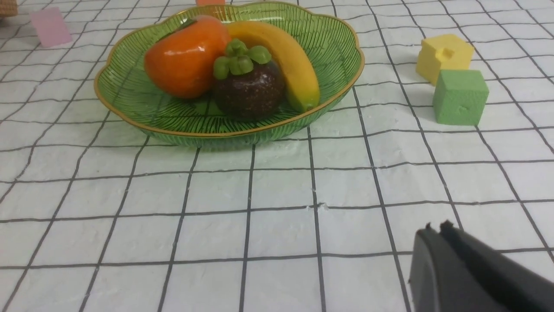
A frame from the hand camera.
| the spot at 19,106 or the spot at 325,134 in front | spot at 325,134 |
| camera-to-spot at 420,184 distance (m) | 0.29 |
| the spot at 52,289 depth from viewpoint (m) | 0.25 |
